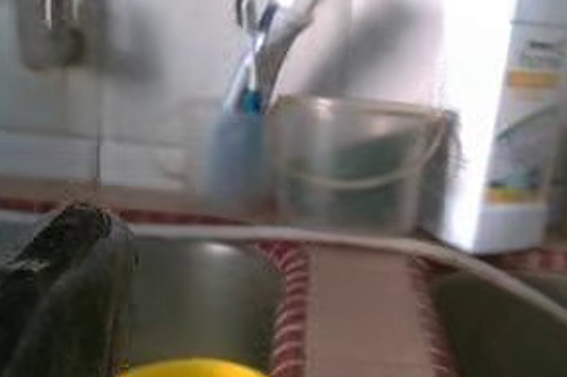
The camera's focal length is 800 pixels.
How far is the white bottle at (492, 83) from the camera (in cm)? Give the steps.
True span ≈ 8.2 cm
Edge pixels: (441, 74), (560, 96)
Span in the image = √((560 - 441)² + (96 - 74)²) = 121 px
Distance from the camera = focal length · true span / span in the image = 800 · 8.2 / 121 = 54.2 cm
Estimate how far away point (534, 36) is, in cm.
51.6
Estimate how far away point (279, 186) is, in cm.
55.0
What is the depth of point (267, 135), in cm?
56.2
